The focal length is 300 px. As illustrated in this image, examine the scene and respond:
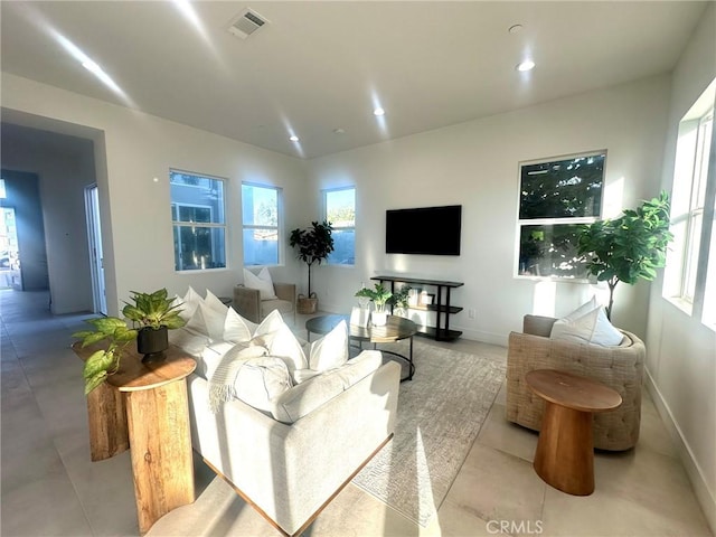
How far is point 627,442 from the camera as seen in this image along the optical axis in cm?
190

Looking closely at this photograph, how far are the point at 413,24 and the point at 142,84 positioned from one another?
2.79 m

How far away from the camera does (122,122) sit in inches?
142

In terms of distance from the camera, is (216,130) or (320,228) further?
(320,228)

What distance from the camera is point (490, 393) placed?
2.72 meters

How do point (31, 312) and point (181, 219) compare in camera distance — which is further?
point (31, 312)

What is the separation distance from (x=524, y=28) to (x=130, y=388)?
11.1 ft

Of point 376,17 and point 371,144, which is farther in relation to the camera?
point 371,144

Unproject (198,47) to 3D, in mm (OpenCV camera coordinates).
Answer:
(-1335, -1850, 2480)

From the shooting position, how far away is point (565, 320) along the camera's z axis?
89.7 inches

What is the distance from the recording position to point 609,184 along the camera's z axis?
127 inches

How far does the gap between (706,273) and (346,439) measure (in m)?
2.33

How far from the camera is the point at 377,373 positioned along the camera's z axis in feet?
5.63

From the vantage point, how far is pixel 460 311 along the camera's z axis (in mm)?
4164

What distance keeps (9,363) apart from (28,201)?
601cm

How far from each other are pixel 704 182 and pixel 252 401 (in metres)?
3.51

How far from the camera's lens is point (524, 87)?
10.3ft

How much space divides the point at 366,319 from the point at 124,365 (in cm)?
203

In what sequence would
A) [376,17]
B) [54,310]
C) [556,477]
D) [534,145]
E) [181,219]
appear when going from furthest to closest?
[54,310] → [181,219] → [534,145] → [376,17] → [556,477]

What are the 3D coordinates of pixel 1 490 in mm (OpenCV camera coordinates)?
(-1986, 1238, 1651)

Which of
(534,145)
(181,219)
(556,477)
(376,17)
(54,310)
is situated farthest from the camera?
(54,310)

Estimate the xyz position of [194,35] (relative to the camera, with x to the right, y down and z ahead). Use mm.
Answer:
(-1291, -1838, 2334)

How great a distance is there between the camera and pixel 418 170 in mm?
4551
